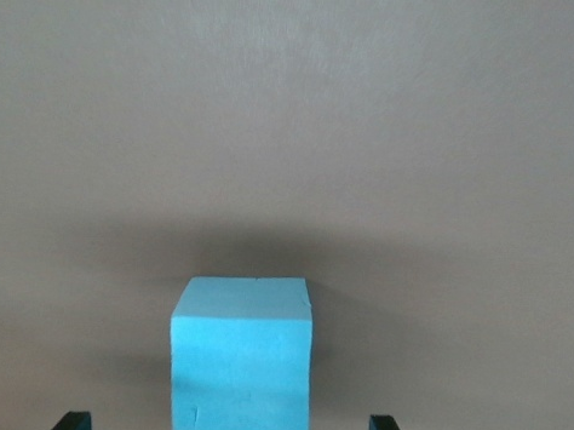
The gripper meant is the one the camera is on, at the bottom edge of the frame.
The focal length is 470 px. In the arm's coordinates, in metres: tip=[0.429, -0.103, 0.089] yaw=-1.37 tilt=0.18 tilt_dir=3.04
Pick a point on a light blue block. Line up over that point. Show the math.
Light blue block: pixel (240, 330)
Where the gripper would land: (243, 365)
Error right in the image ≈ -0.001 m
Error up in the image ≈ 0.016 m
Image right, in the arm's axes = (cos(yaw), sin(yaw)) = (cos(-1.37), sin(-1.37)) = (0.199, -0.980)
Image up, in the arm's axes = (-sin(yaw), cos(yaw)) = (0.980, 0.199)
Move = error right * image right + error up * image up = -0.001 * (0.199, -0.980) + 0.016 * (0.980, 0.199) = (0.015, 0.004) m
Goal = tip + move = (0.429, -0.103) + (0.015, 0.004) = (0.444, -0.099) m
Length of the move = sqrt(0.015^2 + 0.004^2) = 0.016 m
Already lined up (within 0.02 m)? 0.016 < 0.02, so yes
